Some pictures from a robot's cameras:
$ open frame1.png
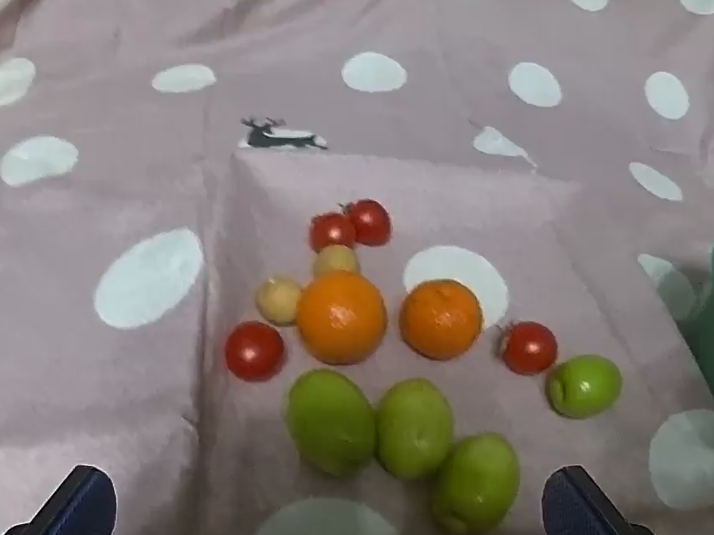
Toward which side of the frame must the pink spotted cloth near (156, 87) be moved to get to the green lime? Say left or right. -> right
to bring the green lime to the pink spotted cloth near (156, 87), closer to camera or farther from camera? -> farther
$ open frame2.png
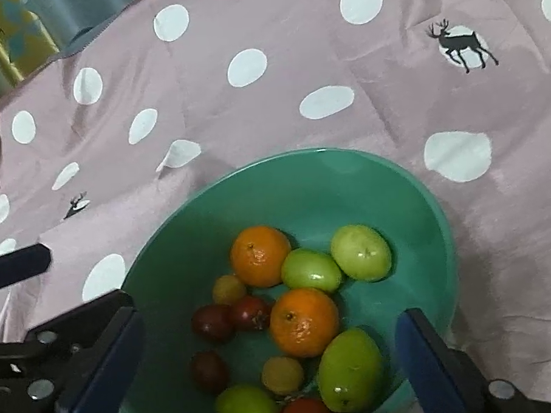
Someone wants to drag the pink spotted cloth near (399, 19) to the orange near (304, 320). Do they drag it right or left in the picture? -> left
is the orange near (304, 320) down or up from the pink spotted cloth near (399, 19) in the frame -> down
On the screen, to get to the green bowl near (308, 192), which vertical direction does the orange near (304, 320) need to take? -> up
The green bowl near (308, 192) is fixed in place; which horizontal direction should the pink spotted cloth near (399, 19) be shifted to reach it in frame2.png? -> left
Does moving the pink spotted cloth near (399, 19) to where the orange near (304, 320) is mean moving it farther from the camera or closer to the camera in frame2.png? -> closer
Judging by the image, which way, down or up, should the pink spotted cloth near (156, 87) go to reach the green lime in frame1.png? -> down
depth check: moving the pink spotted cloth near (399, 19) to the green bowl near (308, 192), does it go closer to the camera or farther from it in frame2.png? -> closer
